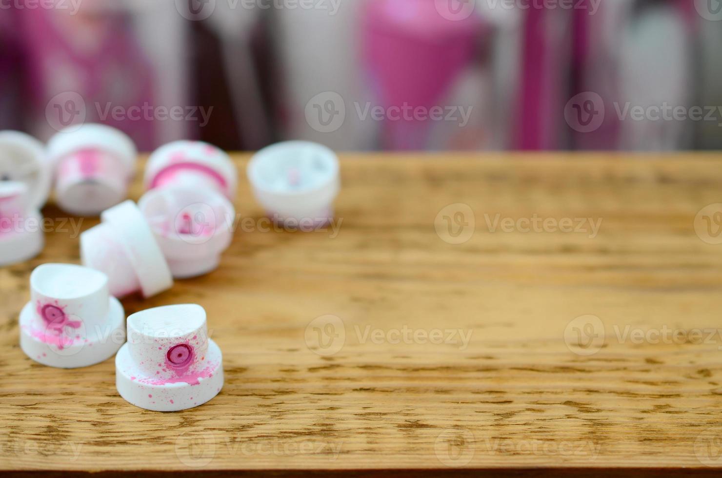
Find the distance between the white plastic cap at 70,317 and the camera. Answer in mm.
231 millimeters
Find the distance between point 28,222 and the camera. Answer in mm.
277 millimeters
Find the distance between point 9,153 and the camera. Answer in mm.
289 millimeters
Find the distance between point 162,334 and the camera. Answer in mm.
218 millimeters
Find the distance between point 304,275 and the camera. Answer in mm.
274 millimeters
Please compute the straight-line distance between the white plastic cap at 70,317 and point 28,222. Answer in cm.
5.5 centimeters
